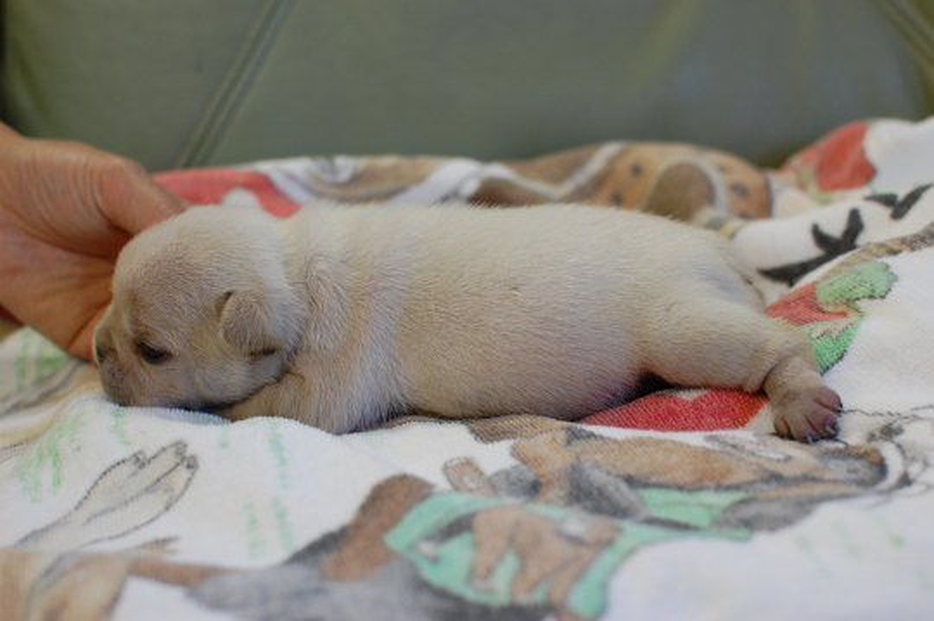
Prompt: For this image, determine the depth of the newborn puppy at pixel (438, 313).
Response: 0.261 m

Prompt: What is the longest measurement of the newborn puppy at pixel (438, 313)?
Response: 0.180 m

